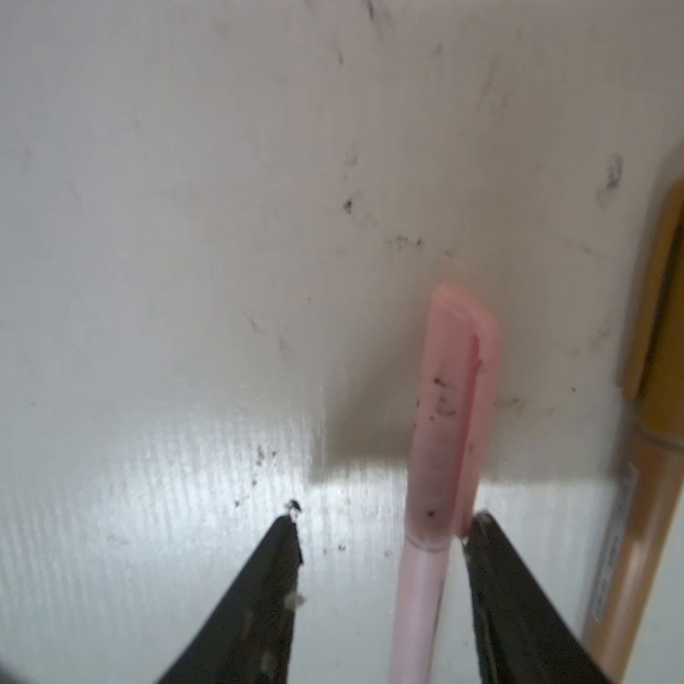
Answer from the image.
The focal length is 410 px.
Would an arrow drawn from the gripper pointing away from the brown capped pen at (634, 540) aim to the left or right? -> Left.
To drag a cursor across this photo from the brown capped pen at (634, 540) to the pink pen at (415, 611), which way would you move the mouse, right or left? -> Left.
